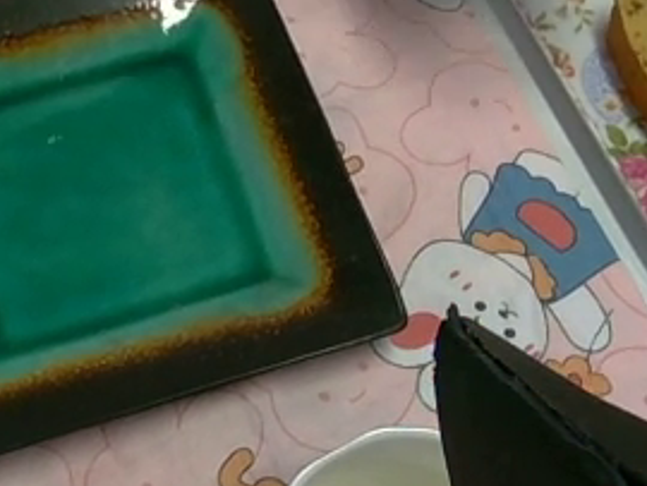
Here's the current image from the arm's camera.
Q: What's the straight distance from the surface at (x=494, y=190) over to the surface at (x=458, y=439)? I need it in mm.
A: about 295mm
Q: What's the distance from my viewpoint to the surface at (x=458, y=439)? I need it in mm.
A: about 139mm
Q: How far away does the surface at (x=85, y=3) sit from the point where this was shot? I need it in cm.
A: about 42.0cm
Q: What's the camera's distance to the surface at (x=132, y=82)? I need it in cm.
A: about 41.6cm
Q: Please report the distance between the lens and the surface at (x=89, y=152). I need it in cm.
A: about 40.1cm
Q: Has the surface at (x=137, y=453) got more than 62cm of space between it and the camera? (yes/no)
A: no
